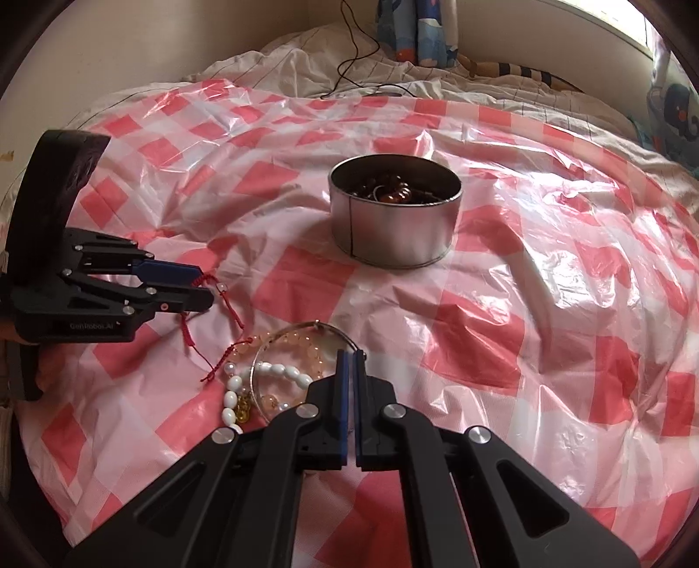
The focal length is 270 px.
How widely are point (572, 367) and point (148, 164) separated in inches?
18.74

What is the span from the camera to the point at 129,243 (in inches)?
6.07

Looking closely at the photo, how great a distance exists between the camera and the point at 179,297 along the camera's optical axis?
15.0 cm

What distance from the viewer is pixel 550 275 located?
0.484 ft

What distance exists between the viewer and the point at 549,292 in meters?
0.14

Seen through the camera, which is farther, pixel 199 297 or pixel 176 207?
pixel 176 207

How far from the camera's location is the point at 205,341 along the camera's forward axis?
0.16 metres

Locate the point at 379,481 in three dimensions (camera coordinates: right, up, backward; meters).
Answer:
(0.013, -0.082, -0.096)

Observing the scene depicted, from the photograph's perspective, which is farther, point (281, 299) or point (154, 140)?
point (154, 140)

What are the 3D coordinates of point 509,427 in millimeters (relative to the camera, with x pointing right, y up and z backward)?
(76, -64, -101)

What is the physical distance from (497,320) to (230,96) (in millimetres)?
597

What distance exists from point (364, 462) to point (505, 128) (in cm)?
47.3

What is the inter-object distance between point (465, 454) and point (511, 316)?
0.357 feet

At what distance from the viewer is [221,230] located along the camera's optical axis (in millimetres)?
235

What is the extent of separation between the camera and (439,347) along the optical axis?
0.14 m

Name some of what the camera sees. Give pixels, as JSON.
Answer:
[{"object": "pale pink bead bracelet", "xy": [297, 345]}, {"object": "black cable", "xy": [346, 65]}]

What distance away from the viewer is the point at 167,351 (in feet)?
0.50

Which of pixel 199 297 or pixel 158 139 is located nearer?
pixel 199 297
